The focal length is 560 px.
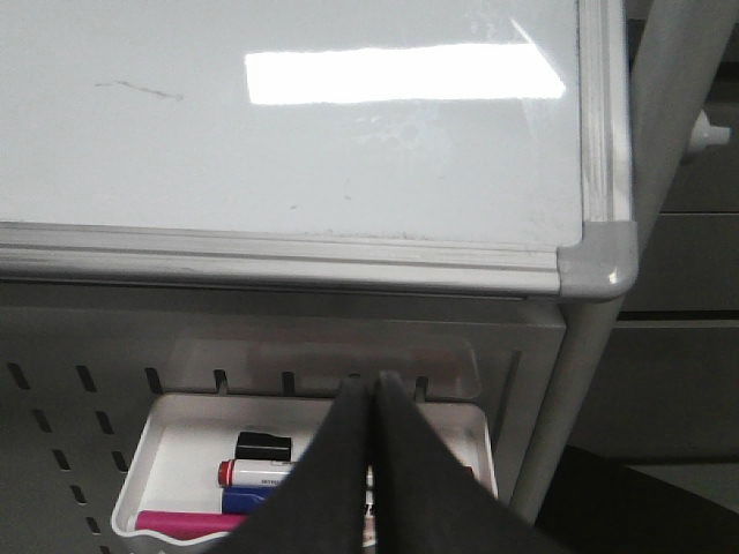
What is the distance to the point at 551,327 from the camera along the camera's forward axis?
277mm

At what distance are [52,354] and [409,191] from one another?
0.765 ft

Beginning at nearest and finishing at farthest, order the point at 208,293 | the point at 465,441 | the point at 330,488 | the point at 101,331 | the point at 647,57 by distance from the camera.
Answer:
the point at 330,488, the point at 647,57, the point at 208,293, the point at 101,331, the point at 465,441

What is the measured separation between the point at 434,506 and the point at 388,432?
2.0 cm

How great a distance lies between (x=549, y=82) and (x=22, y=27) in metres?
0.223

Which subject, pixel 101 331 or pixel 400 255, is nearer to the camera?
pixel 400 255

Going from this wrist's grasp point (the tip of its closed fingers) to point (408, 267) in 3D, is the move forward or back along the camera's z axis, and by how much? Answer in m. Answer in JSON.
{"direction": "forward", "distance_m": 0.110}

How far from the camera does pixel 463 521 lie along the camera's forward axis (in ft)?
0.219

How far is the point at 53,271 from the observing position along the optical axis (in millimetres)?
225

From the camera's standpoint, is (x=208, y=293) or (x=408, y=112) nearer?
(x=408, y=112)

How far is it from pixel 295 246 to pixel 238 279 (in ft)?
0.086

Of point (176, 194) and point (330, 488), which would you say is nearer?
point (330, 488)

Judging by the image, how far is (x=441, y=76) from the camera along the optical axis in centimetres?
24.1

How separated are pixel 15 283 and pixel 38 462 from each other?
0.190m

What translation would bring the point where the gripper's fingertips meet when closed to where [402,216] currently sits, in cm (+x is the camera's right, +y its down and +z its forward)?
(1.1, -5.2, 11.4)

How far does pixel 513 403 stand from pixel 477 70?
19.5cm

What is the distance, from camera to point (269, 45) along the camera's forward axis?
24.1 centimetres

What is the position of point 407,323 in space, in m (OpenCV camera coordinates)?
(0.018, 0.032, 0.304)

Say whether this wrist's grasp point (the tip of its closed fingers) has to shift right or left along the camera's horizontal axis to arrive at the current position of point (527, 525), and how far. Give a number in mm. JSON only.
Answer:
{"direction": "right", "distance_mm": 17}

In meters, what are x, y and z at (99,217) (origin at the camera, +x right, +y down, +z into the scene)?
(-0.109, -0.019, 0.227)

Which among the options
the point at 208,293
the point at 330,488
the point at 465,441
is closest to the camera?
the point at 330,488

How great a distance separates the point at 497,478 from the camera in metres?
0.375

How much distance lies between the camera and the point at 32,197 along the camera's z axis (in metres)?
0.228

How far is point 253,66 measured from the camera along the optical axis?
23.9 centimetres

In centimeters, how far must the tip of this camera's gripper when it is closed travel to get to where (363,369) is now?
22.2

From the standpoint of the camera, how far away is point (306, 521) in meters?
0.067

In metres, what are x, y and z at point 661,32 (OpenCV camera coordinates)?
(0.110, -0.089, 0.218)
